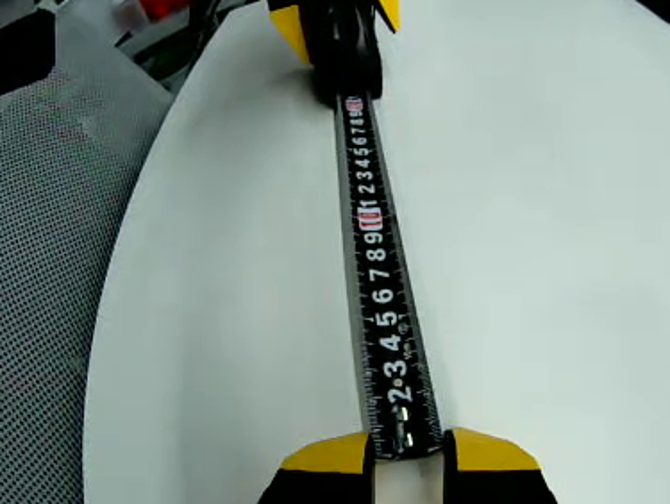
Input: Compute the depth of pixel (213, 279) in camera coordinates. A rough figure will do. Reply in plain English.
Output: Relative to the camera, pixel (213, 279) sits at a depth of 8 inches.
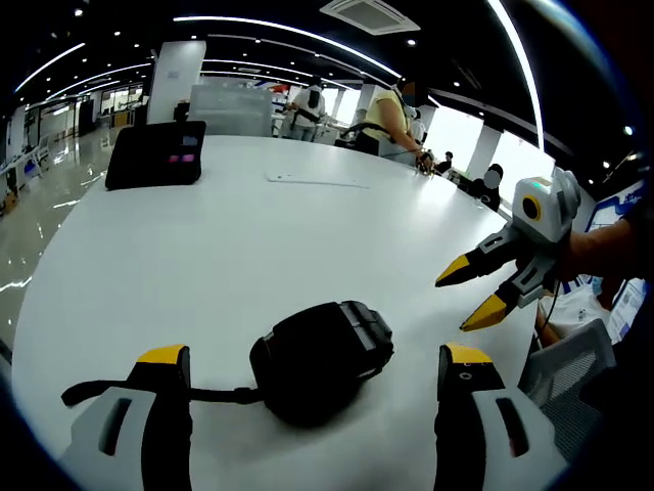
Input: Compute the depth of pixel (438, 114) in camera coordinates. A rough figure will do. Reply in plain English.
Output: Relative to the camera, pixel (438, 114) sits at a depth of 183 inches.
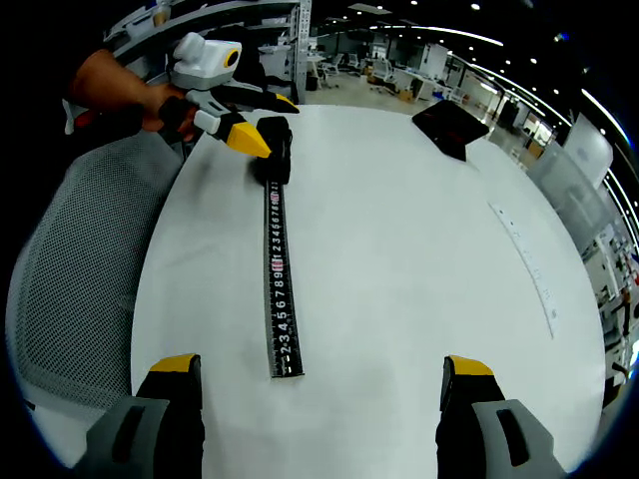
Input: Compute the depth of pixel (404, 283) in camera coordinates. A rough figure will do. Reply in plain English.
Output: Relative to the camera, pixel (404, 283) sits at a depth of 8 inches.
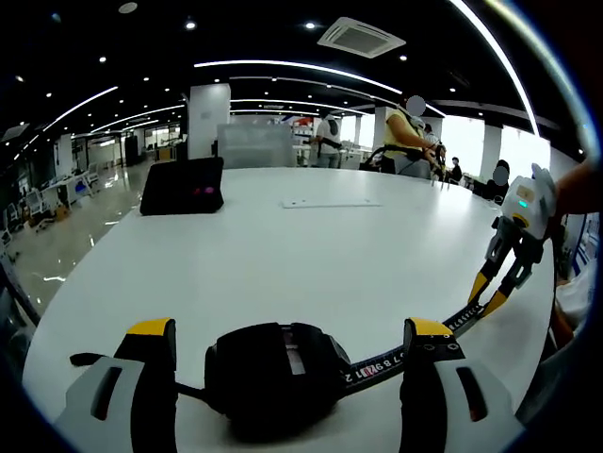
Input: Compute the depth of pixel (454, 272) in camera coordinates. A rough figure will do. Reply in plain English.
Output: Relative to the camera, pixel (454, 272) sits at a depth of 11 inches.
